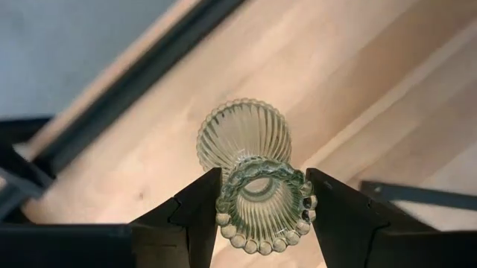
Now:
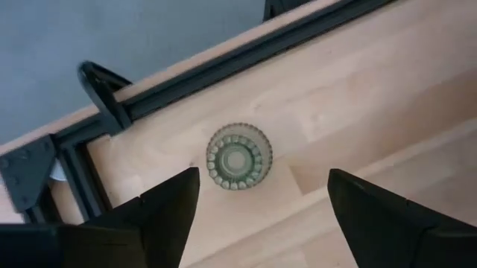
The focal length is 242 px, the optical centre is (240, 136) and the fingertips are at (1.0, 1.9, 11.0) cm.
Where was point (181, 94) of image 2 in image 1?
[105, 125]
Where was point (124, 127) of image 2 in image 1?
[45, 186]
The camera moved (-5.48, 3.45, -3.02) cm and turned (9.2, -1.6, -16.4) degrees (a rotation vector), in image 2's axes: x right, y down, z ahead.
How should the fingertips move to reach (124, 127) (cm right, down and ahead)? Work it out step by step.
In image 1: (45, 186)
Lens distortion: small
Corrected for the turn = (45, 186) rotated by (-9.2, 1.6, 16.4) degrees = (39, 168)
Disparity in x = 39 - 124 = -85 px
Pixels from centre = 39 - 240 = -201 px
Depth = (focal length * move right - pixels from centre * move ahead) / disparity = (242 * (-5.48) - (-201) * (-3.02)) / (-85) = (-1326.16 - 607.02) / (-85) = -1933.18 / (-85) = 22.7 cm
Right of the camera ≈ -11.1 cm
Down from the camera ≈ -0.8 cm
From the fingertips = (right, down, depth) - fingertips = (-11.1, -0.8, 22.7) - (1.0, 1.9, 11.0) = (-12.1, -2.7, 11.7) cm
Is that point where the fingertips would close? no
